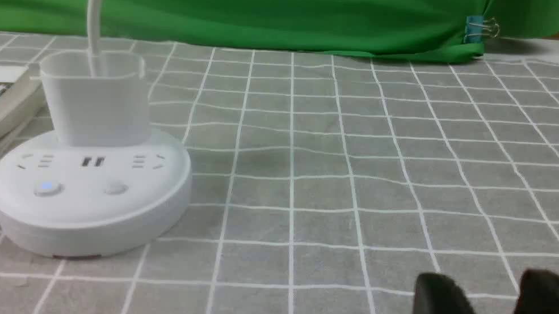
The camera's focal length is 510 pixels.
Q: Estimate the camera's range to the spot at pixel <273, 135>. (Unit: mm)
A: 476 mm
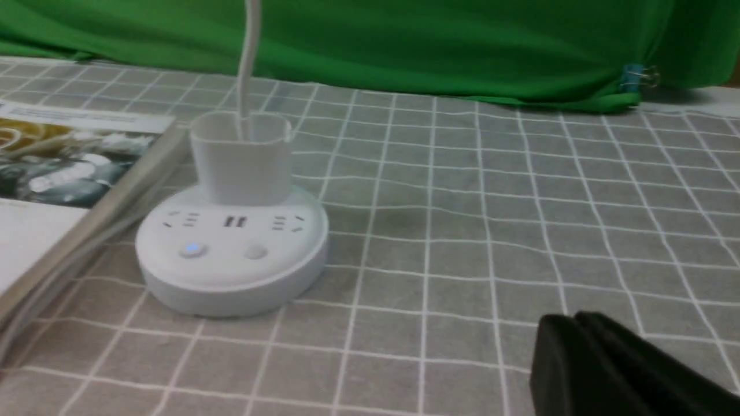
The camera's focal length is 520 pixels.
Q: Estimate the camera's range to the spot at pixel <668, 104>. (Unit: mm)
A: 665 mm
